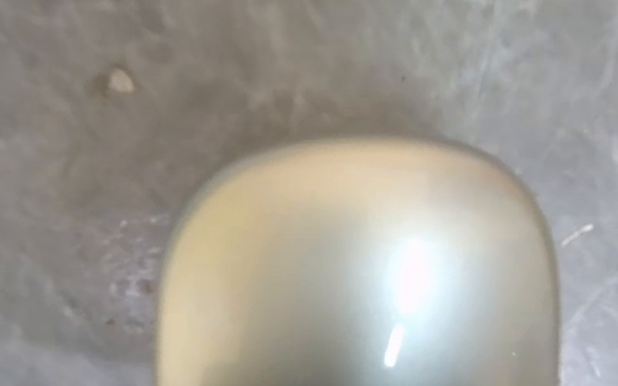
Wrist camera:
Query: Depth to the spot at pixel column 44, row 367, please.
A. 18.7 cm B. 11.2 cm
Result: B
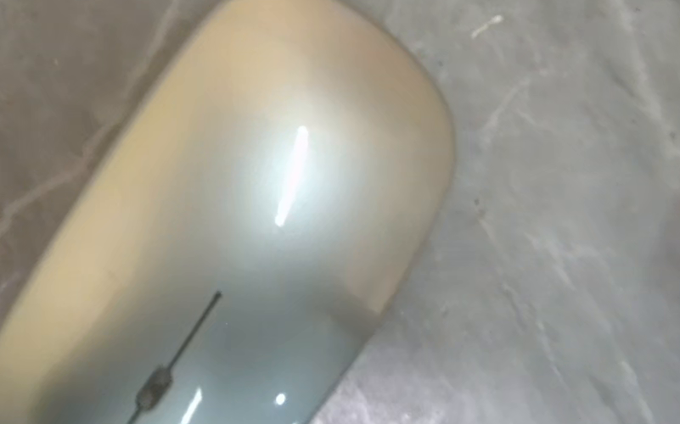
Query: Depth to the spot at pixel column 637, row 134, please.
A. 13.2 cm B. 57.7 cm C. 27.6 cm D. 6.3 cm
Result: A
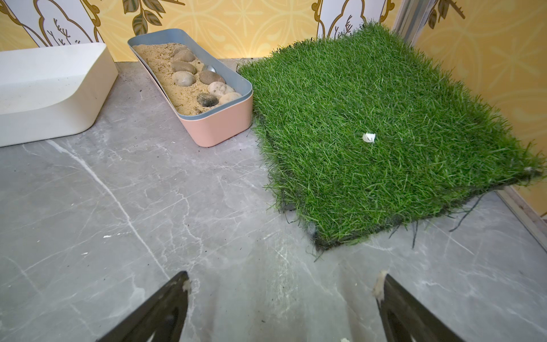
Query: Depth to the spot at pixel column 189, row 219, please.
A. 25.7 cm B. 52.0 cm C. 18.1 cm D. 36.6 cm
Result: C
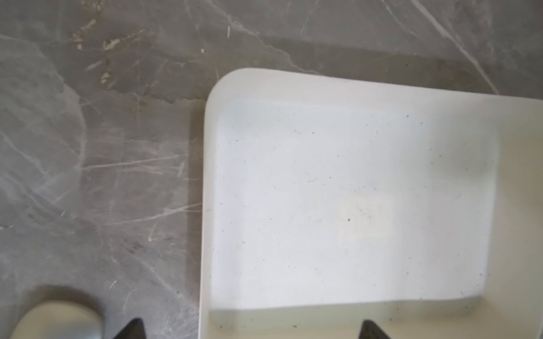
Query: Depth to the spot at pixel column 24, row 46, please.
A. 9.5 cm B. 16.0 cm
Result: B
